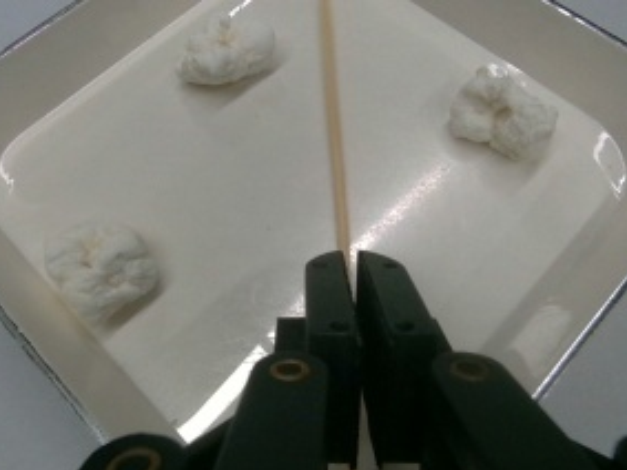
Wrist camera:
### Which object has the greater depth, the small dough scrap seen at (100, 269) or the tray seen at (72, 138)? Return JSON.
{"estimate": "tray"}

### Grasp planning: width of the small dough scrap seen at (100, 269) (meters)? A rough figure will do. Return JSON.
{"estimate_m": 0.02}

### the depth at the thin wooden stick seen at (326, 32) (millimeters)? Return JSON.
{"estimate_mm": 146}

